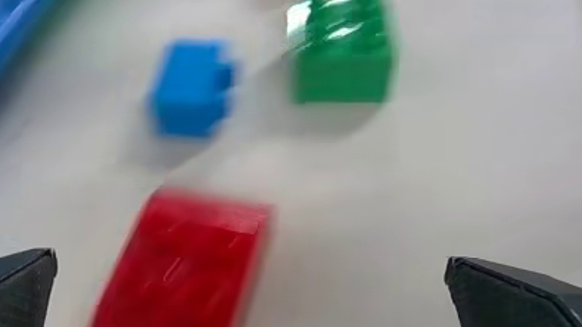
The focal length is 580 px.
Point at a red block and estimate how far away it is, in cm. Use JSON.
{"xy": [167, 321], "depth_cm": 13.1}
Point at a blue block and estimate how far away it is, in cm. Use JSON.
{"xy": [189, 100], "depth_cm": 18.3}
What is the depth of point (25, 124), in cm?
20.4
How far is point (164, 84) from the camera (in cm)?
18.8
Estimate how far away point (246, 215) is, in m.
0.146
